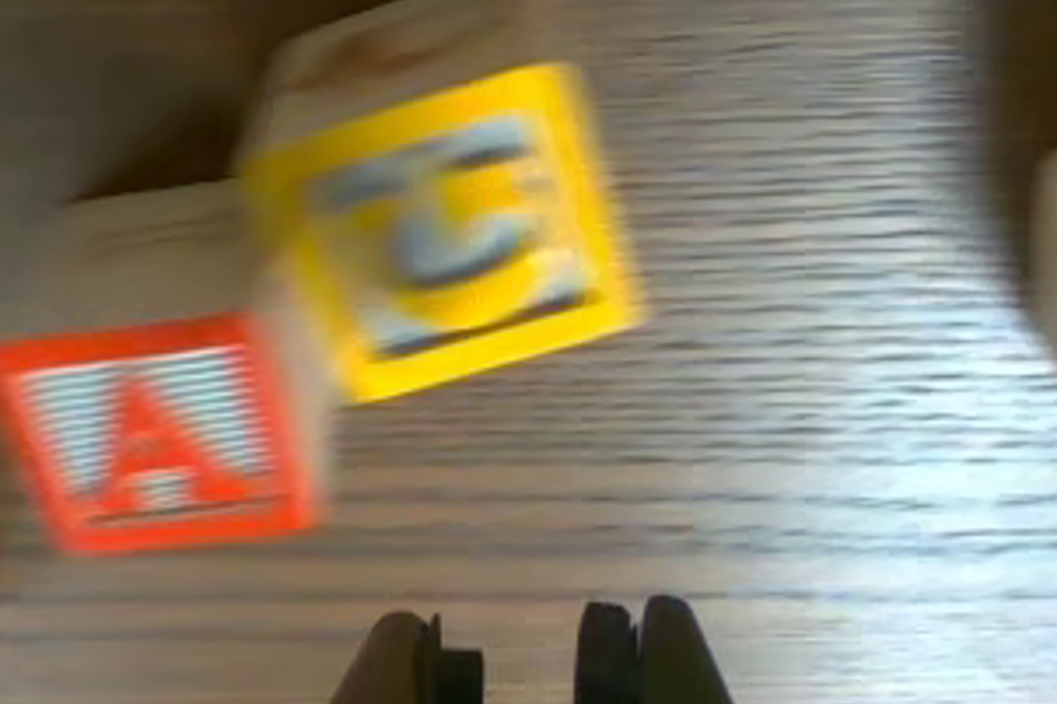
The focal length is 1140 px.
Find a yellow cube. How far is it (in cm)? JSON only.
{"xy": [425, 180], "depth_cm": 10.5}
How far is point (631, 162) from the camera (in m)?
0.138
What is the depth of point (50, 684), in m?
0.186
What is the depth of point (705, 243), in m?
0.144
